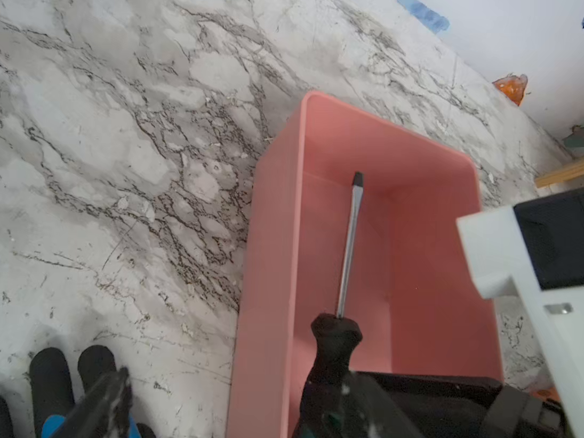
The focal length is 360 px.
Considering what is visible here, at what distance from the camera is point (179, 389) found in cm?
22.4

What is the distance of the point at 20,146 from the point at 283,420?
210 mm

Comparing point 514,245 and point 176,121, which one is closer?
point 514,245

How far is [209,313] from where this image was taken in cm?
24.5

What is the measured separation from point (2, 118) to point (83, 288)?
0.372ft

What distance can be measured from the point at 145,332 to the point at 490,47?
0.526 metres

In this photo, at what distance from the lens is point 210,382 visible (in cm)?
23.6

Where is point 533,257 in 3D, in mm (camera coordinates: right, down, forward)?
(80, 11, 138)

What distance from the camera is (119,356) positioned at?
209mm

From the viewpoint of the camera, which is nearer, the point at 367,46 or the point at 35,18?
the point at 35,18

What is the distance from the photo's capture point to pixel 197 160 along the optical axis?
10.37 inches

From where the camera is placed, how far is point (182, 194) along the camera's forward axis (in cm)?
25.1

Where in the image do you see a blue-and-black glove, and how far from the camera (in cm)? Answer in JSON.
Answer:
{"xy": [50, 395], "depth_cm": 16.8}

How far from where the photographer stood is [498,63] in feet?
1.691

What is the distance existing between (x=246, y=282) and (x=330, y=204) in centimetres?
10.6

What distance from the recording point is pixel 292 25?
1.146ft

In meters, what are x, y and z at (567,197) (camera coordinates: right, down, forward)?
(0.092, -0.008, 0.139)

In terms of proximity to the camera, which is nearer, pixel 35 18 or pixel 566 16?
pixel 35 18
